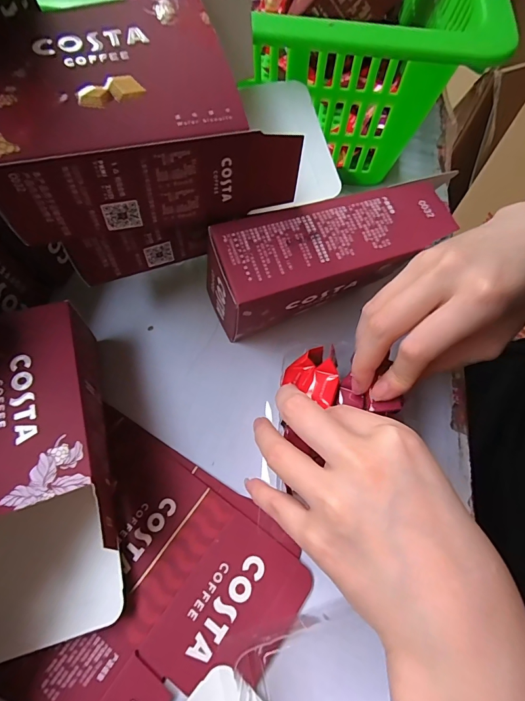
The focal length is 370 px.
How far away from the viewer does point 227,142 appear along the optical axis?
178 millimetres

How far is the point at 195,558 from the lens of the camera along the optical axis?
0.749 feet

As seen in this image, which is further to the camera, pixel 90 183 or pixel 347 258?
pixel 347 258

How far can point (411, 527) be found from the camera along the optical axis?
13.5cm

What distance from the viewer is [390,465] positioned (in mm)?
145

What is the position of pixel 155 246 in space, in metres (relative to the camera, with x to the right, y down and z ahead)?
(-0.070, -0.068, 0.243)

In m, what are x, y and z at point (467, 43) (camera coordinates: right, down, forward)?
(0.121, -0.182, 0.218)

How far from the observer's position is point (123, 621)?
215mm

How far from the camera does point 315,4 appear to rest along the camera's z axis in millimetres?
347

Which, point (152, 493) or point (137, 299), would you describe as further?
point (137, 299)

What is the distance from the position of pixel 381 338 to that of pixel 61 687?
25.6 centimetres

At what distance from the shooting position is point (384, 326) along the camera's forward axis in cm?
19.1

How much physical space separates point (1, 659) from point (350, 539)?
21.1cm

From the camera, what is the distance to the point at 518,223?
0.674 ft

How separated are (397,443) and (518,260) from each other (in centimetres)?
11.7

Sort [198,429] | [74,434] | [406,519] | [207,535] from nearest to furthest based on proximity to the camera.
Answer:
[406,519]
[74,434]
[207,535]
[198,429]

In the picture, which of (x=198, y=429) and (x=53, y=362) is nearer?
(x=53, y=362)

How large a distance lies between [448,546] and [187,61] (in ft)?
0.785

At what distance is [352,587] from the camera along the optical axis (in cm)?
14.0

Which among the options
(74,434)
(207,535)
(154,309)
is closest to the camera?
(74,434)

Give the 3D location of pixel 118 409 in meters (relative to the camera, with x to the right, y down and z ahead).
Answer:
(-0.104, 0.043, 0.268)
